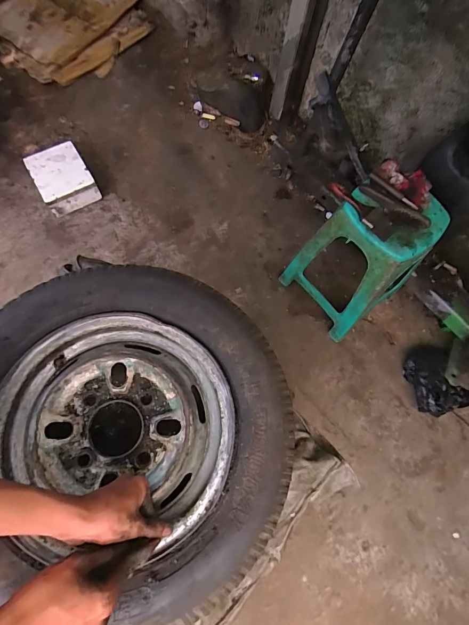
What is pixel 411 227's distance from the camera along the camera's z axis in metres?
0.850

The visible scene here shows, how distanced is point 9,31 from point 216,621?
8.883ft

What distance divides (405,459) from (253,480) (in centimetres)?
87.4

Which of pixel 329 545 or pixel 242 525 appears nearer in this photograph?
pixel 242 525

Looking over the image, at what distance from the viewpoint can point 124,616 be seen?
15.50 inches

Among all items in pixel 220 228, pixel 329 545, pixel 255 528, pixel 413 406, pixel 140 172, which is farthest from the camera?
pixel 140 172

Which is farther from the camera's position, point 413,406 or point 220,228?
point 220,228

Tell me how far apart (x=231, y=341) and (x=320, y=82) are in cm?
101.6

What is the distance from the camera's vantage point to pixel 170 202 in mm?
1435

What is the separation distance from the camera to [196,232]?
52.97 inches

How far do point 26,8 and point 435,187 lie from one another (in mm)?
2175

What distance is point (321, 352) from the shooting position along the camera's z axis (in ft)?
3.996

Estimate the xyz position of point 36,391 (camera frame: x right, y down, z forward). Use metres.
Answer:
(-0.296, 0.117, 0.509)

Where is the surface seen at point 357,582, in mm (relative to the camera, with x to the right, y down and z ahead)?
(353, 776, 979)

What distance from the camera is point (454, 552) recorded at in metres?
1.007

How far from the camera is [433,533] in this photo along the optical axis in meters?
1.023

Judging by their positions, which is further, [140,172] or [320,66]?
[140,172]

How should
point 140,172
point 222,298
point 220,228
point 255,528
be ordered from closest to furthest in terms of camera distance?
point 255,528
point 222,298
point 220,228
point 140,172

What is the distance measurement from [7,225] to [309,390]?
1366mm

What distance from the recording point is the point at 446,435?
1.120m

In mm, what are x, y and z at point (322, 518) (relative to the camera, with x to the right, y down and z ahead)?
(263, 620, 1022)

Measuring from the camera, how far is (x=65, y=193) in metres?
1.384

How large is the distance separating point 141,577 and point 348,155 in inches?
51.88
